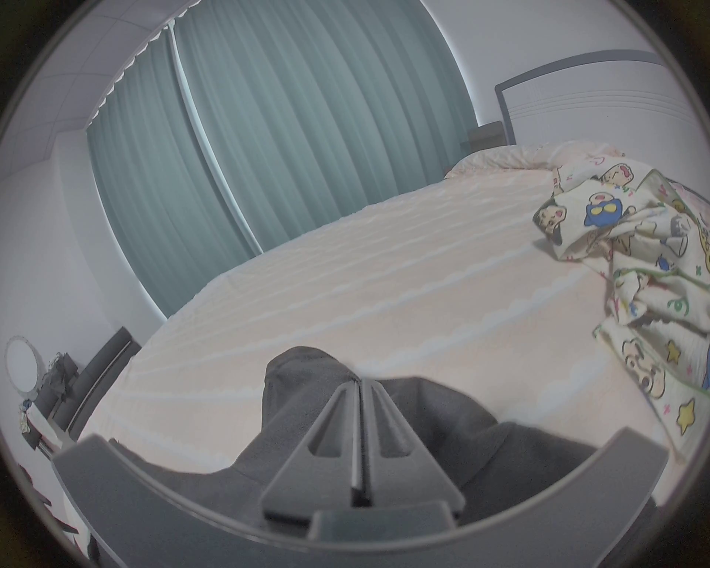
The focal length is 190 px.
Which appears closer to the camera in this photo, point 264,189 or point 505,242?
point 505,242

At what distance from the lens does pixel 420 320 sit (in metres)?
0.175

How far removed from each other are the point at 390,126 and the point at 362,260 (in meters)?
1.153

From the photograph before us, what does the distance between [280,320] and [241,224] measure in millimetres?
1269

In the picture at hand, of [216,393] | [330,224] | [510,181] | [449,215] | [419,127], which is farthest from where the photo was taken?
[419,127]

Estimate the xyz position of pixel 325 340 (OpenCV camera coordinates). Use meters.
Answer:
(-0.032, 0.062, 0.204)

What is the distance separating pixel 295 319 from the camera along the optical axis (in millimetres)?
266

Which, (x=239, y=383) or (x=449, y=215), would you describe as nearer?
(x=239, y=383)

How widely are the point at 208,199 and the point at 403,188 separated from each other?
4.589 ft

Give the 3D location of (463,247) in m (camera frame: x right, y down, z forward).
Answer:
(0.157, -0.053, 0.252)

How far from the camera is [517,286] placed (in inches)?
6.01

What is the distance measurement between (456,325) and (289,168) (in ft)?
4.308

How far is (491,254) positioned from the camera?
0.212 metres

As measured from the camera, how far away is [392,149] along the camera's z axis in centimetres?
105.2

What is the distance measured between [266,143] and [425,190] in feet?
3.378

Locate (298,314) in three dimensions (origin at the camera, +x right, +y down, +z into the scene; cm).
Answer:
(-8.3, 4.4, 27.6)

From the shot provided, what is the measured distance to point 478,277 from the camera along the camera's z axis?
7.37 inches

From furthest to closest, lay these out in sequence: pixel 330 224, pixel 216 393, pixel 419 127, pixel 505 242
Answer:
1. pixel 419 127
2. pixel 330 224
3. pixel 505 242
4. pixel 216 393

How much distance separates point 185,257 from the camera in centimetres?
132.0

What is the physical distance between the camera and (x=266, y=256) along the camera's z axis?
2.825ft

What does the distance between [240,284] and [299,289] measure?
390mm

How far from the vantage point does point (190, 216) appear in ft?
3.818

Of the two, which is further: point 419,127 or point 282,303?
point 419,127
